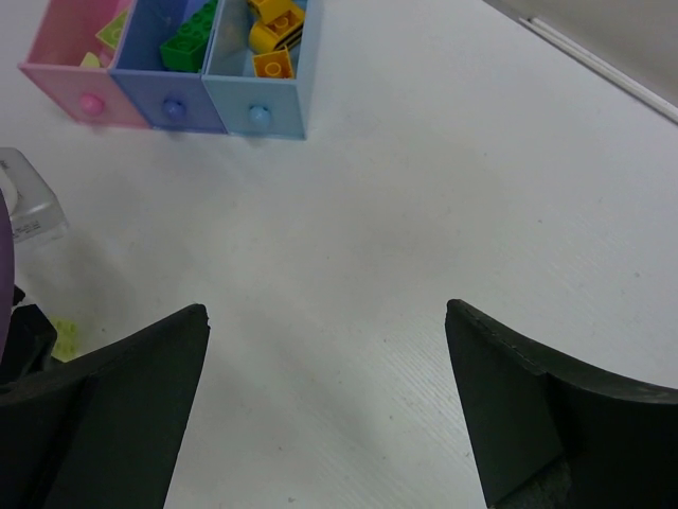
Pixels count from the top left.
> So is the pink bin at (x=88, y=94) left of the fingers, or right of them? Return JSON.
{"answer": "left"}
